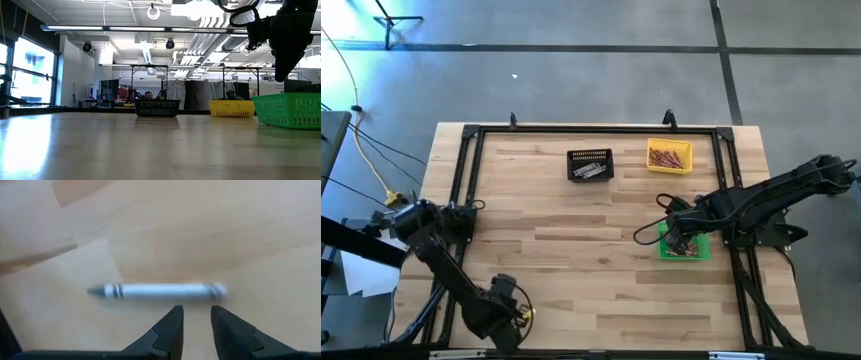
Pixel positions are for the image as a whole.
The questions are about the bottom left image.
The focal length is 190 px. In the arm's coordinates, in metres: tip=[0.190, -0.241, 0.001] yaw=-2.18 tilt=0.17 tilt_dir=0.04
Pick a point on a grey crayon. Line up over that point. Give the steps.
Grey crayon: at (159, 290)
Going straight down, the gripper lands at: (200, 307)
Gap right in the picture ≈ -0.028 m
Gap up in the picture ≈ 0.010 m
Picture right, in the arm's axes = (cos(yaw), sin(yaw)) = (cos(-2.18), sin(-2.18)) = (-0.572, -0.820)
Picture up, in the arm's axes = (-sin(yaw), cos(yaw)) = (0.820, -0.572)
Move = gap right * picture right + gap up * picture up = -0.028 * (-0.572, -0.820) + 0.010 * (0.820, -0.572) = (0.024, 0.017) m
Goal = tip + move = (0.190, -0.241) + (0.024, 0.017) = (0.214, -0.224) m
Length of the move = sqrt(0.024^2 + 0.017^2) = 0.029 m
Lined up before moving (within 0.02 m)? 0.029 >= 0.02, so no
